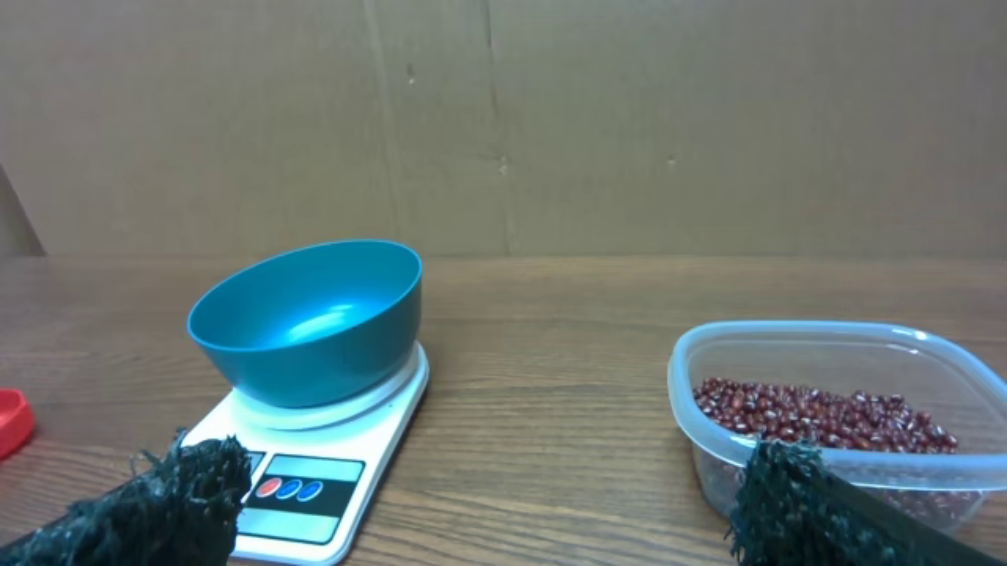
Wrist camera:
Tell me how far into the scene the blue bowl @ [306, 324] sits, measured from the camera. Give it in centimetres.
43.9 centimetres

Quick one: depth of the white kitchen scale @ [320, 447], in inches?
13.3 inches

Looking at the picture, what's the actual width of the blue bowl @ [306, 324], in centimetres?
13.7 centimetres

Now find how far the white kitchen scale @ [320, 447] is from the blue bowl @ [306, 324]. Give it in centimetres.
13.4 centimetres

